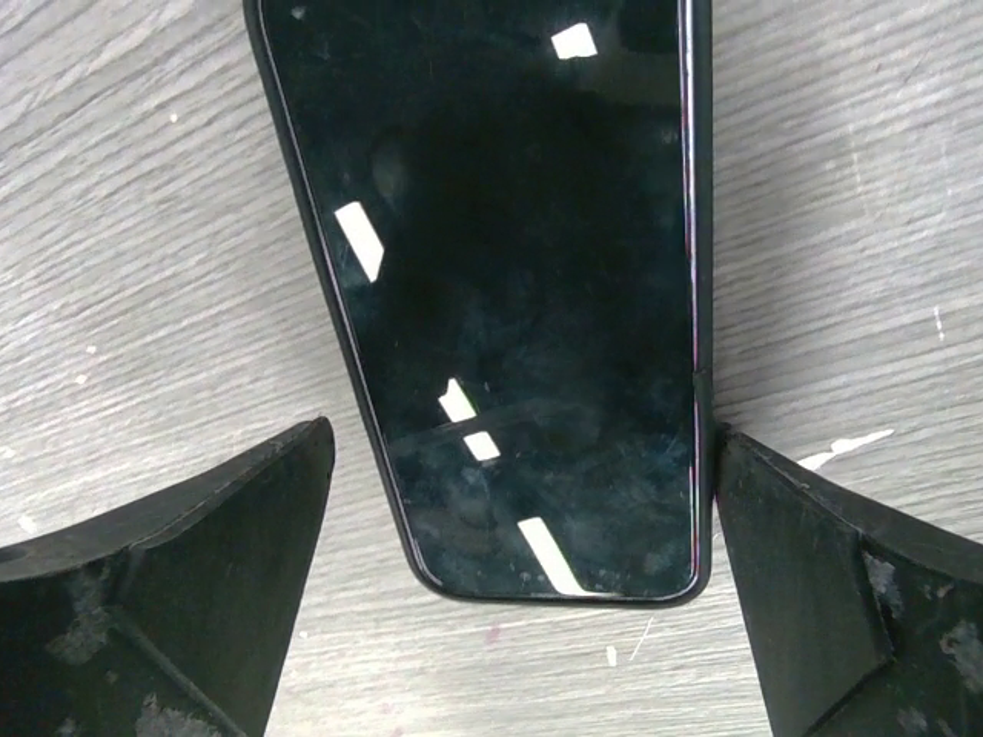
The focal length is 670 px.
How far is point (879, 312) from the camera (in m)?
0.13
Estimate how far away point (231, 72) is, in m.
0.13
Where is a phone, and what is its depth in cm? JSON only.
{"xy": [493, 122], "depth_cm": 11.2}
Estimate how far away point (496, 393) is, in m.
0.14
